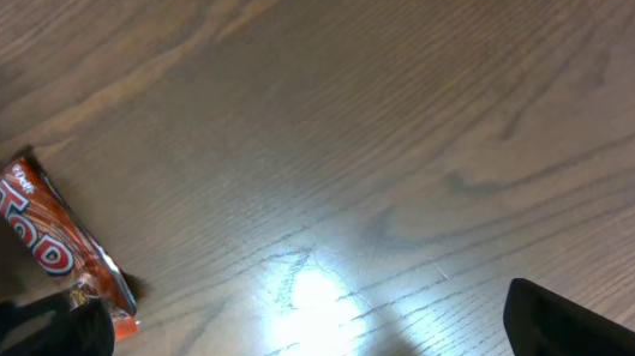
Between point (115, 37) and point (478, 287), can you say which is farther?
point (478, 287)

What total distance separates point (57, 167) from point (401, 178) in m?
0.282

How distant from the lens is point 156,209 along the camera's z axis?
0.315 m

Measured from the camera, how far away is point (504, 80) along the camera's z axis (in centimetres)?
29.9

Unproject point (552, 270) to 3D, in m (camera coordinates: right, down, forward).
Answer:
(0.190, 0.075, 0.322)

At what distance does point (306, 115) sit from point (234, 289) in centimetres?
15.8

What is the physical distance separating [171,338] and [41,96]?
0.756ft

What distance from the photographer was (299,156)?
0.308 meters

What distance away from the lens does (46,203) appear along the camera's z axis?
0.300m

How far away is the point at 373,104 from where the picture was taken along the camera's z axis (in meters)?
0.302

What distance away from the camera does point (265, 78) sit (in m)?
0.299

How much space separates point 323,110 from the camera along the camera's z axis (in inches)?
11.92

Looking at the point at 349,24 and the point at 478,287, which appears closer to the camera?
the point at 349,24

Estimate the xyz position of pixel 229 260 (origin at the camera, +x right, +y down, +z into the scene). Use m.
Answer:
(-0.074, 0.069, 0.322)

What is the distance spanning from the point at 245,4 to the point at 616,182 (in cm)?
31.6

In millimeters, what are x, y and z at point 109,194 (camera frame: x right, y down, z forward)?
(-173, 14, 314)

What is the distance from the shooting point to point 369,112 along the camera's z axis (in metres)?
0.303

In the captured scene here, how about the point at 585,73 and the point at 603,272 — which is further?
the point at 603,272

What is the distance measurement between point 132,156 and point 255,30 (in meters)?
0.140

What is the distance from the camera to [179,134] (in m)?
0.306

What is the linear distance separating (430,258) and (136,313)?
0.256m
